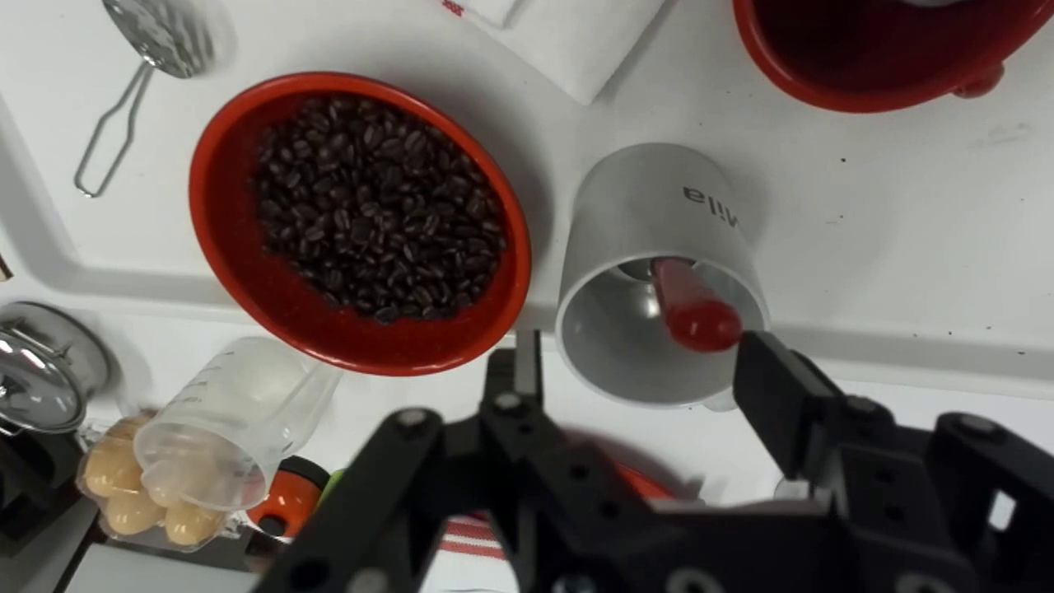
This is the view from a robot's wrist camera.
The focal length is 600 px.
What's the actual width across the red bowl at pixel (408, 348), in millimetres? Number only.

160

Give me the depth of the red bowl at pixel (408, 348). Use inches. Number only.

13.1

